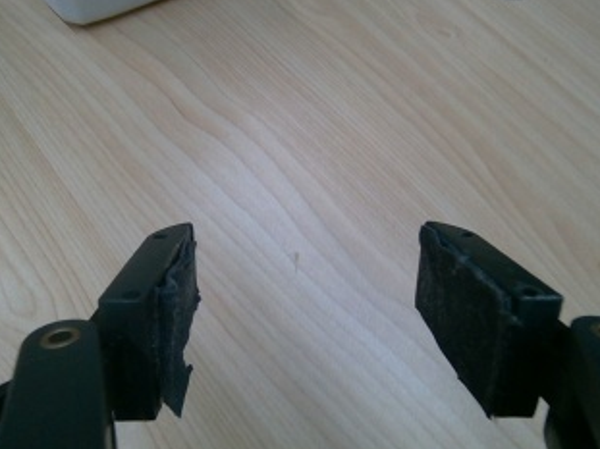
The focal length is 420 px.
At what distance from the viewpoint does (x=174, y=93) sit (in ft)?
0.739

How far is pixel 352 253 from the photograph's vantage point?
20.9cm

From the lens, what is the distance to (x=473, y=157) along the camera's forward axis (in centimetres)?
25.5

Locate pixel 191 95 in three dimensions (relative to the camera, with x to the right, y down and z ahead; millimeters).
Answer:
(-60, -71, 227)

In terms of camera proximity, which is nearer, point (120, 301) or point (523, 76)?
point (120, 301)

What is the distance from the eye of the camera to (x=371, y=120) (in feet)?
0.816

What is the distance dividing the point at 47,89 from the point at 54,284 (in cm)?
10.6

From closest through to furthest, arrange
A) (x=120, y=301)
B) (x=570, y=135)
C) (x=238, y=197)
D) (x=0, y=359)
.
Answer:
(x=120, y=301) → (x=0, y=359) → (x=238, y=197) → (x=570, y=135)

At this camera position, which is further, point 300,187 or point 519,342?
point 300,187

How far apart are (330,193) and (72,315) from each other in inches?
5.28

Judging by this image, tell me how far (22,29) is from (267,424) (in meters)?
0.241

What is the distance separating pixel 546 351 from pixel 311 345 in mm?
124

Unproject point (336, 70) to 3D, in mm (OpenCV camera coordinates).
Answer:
(22, -95, 259)

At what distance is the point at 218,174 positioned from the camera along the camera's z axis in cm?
21.1

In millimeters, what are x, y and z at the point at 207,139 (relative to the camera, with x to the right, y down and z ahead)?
(-49, -45, 218)

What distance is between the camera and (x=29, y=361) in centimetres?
5.8

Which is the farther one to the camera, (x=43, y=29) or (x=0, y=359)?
(x=43, y=29)

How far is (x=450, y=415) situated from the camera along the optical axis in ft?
0.618

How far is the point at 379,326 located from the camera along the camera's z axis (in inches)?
7.76

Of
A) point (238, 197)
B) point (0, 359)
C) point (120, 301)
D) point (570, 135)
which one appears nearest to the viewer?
point (120, 301)

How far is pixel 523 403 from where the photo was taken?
74 millimetres

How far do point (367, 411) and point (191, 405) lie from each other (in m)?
0.074

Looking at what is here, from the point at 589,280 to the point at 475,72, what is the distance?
0.146 meters
